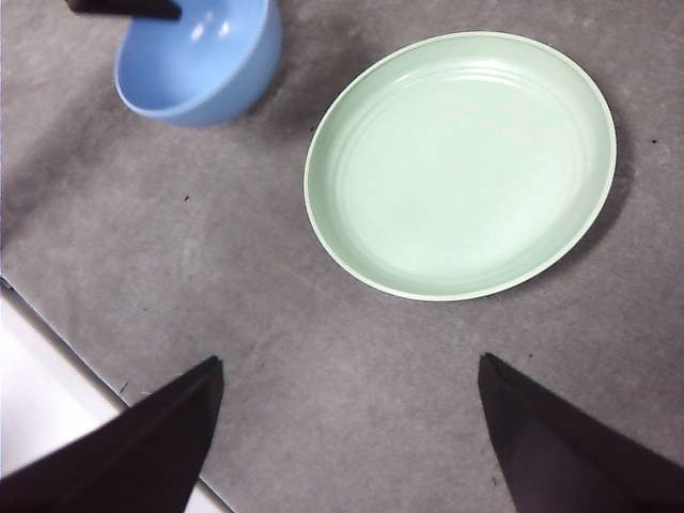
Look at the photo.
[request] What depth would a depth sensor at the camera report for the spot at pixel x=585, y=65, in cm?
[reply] 33.6 cm
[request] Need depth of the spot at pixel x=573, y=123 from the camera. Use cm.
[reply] 31.4 cm
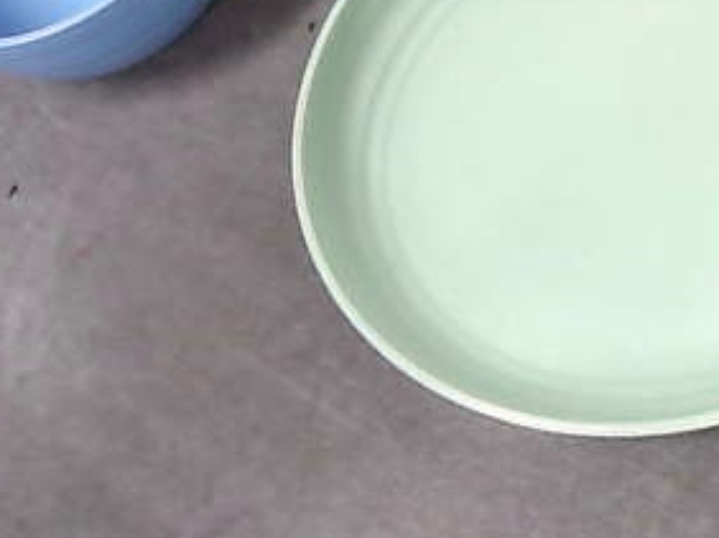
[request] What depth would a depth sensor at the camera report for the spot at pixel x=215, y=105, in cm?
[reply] 39.9 cm
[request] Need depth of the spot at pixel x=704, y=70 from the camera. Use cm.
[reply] 33.7 cm
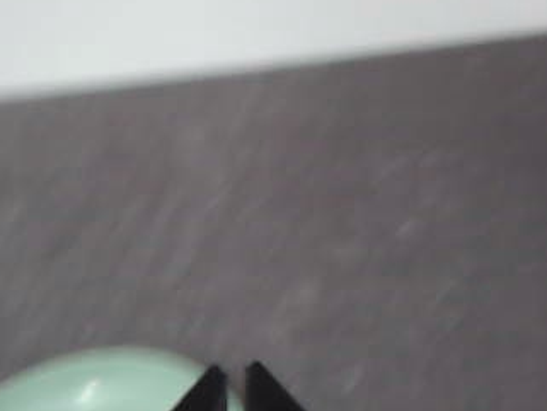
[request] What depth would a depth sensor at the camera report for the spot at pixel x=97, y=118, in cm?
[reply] 74.2 cm
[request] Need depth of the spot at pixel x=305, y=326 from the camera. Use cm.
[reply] 47.2 cm
